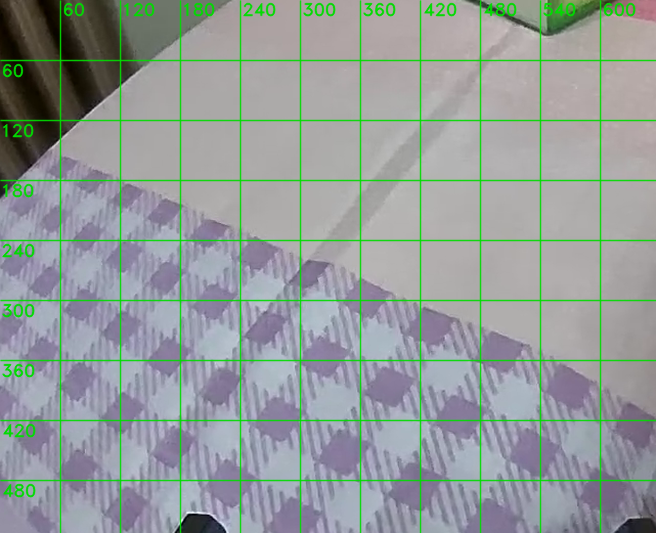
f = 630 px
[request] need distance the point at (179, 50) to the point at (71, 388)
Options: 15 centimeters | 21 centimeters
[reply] 21 centimeters
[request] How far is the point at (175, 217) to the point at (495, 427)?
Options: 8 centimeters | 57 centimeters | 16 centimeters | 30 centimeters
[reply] 16 centimeters
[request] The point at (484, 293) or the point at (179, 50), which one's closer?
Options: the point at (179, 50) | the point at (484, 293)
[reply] the point at (484, 293)
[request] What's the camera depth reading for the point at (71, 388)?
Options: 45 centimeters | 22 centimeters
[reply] 22 centimeters
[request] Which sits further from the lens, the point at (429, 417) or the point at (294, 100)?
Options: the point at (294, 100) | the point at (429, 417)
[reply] the point at (294, 100)
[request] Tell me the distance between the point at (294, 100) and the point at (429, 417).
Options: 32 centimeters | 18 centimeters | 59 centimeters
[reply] 18 centimeters
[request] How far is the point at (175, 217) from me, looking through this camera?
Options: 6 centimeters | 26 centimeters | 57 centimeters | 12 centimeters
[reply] 26 centimeters
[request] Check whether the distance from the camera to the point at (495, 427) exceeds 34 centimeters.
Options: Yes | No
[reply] No
